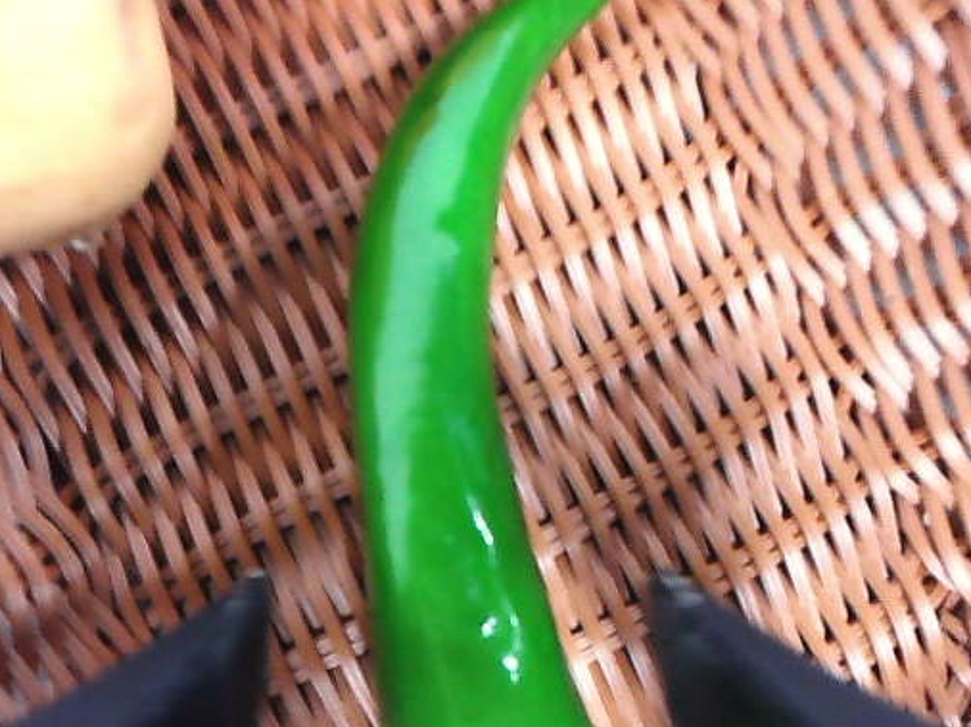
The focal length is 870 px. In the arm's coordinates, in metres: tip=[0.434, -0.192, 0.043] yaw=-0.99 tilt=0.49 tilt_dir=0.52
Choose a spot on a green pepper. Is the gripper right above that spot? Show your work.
Green pepper: at (449, 520)
Spot straight below the gripper: (461, 601)
Error right in the picture ≈ -0.002 m
Error up in the picture ≈ 0.012 m
Picture right, in the arm's axes = (cos(yaw), sin(yaw)) = (cos(-0.99), sin(-0.99)) = (0.549, -0.836)
Picture up, in the arm's axes = (-sin(yaw), cos(yaw)) = (0.836, 0.549)
Move = error right × picture right + error up × picture up = -0.002 × (0.549, -0.836) + 0.012 × (0.836, 0.549) = (0.009, 0.008) m
Goal = tip + move = (0.434, -0.192) + (0.009, 0.008) = (0.443, -0.184) m
Distance to move = √(0.009² + 0.008²) = 0.012 m
Lined up (within 0.02 m)? 0.012 < 0.02, so yes
